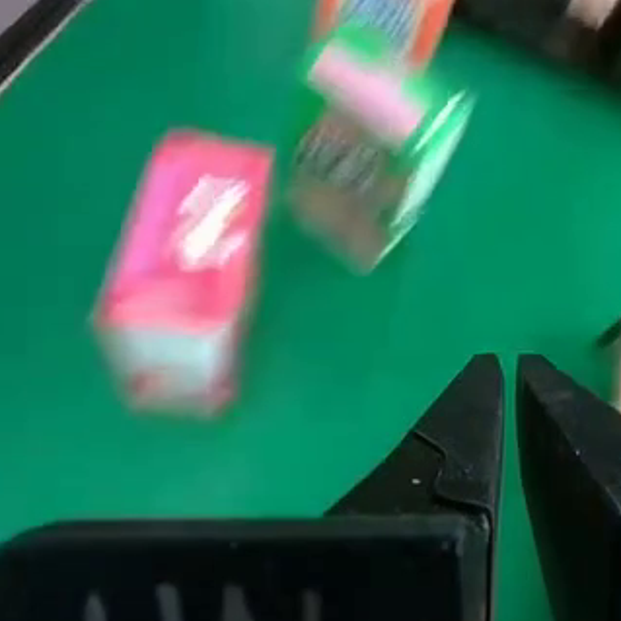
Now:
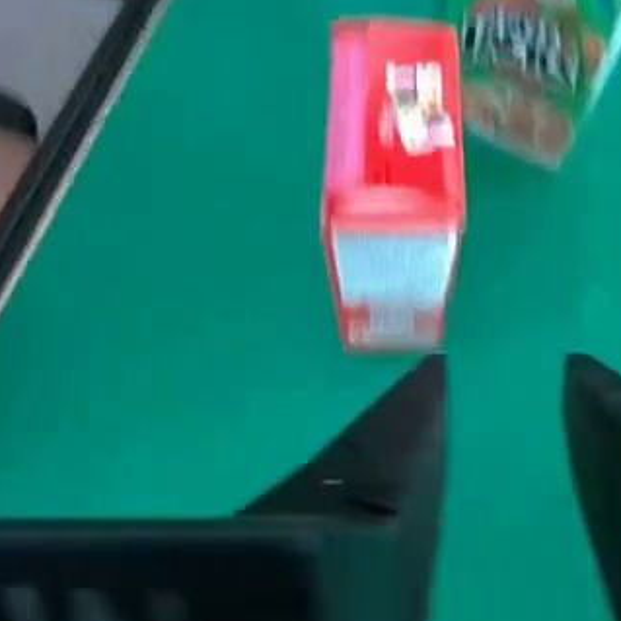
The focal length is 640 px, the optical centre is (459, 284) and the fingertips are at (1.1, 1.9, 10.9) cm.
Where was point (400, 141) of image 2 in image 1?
[189, 253]
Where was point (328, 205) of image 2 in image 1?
[106, 297]
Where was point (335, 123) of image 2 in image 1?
[137, 226]
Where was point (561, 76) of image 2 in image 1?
[373, 204]
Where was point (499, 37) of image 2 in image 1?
[326, 161]
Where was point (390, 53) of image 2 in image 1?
[206, 170]
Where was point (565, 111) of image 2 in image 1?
[377, 230]
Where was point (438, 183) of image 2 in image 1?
[210, 295]
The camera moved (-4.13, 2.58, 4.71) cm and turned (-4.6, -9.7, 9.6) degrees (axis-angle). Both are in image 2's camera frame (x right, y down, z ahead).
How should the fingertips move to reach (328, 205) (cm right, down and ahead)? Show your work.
In image 1: (106, 297)
Lens distortion: small
Corrected for the turn = (106, 297) rotated by (4.6, 9.7, -9.6) degrees = (239, 292)
Disparity in x = 239 − 328 = -89 px
Pixels from centre = 239 − 459 = -220 px
Depth = (focal length × move right − pixels from centre × move ahead) / disparity = (640 × (-4.13) − (-220) × 4.71) / (-89) = (-2643.2 − (-1036.2)) / (-89) = -1607 / (-89) = 18.1 cm
Right of the camera = (x − centre x) × depth / focal length = (328 − 459) × 18.1 / 640 = -3.7 cm
Down from the camera = (y − centre y) × depth / focal length = (205 − 284) × 18.1 / 640 = -2.2 cm
Offset = (right, down, depth) − fingertips = (-3.7, -2.2, 18.1) − (1.1, 1.9, 10.9) = (-4.8, -4.1, 7.2) cm
Would the fingertips close on that exact spot? no
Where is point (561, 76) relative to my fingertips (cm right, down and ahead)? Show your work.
In image 1: (373, 204)
Lens distortion: small
Corrected for the turn = (373, 204) rotated by (4.6, 9.7, -9.6) degrees = (465, 159)
Disparity in x = 465 − 561 = -96 px
Pixels from centre = 465 − 459 = 6 px
Depth = (focal length × move right − pixels from centre × move ahead) / disparity = (640 × (-4.13) − 6 × 4.71) / (-96) = (-2643.2 − 28.26) / (-96) = -2671.46 / (-96) = 27.8 cm
Right of the camera = (x − centre x) × depth / focal length = (561 − 459) × 27.8 / 640 = 4.4 cm
Down from the camera = (y − centre y) × depth / focal length = (76 − 284) × 27.8 / 640 = -9.0 cm
Offset = (right, down, depth) − fingertips = (4.4, -9.0, 27.8) − (1.1, 1.9, 10.9) = (3.3, -10.9, 16.9) cm
Would the fingertips close on that exact spot? no
